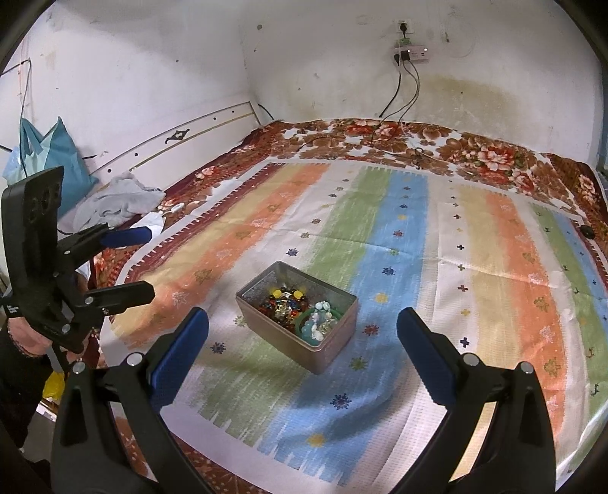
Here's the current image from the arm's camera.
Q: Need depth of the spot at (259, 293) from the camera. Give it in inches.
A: 13.6
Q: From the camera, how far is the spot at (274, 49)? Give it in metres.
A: 0.996
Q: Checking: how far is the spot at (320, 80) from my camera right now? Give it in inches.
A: 40.7
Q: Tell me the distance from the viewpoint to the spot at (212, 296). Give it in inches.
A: 15.0
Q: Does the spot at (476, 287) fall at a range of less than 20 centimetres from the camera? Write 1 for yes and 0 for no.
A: 0
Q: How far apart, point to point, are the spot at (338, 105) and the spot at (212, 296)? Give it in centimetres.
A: 115.7
